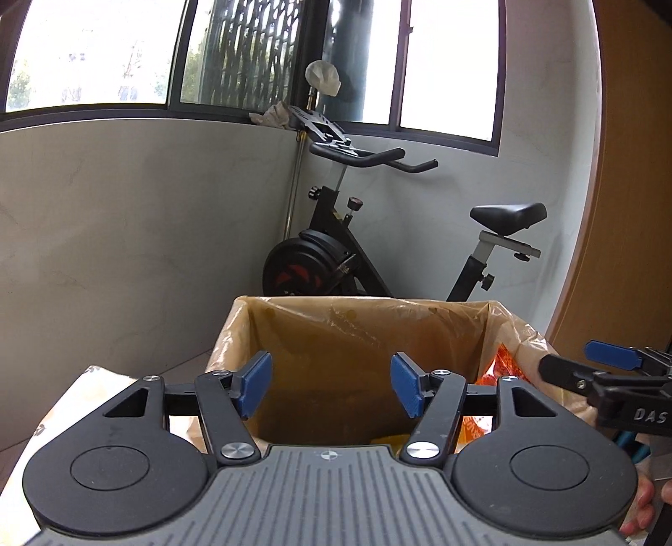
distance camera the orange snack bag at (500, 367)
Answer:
27.8 cm
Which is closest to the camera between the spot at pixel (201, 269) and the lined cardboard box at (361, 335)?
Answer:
the lined cardboard box at (361, 335)
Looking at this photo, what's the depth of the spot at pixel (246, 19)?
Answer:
109.1 cm
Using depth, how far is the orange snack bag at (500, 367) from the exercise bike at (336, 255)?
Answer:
88.8 cm
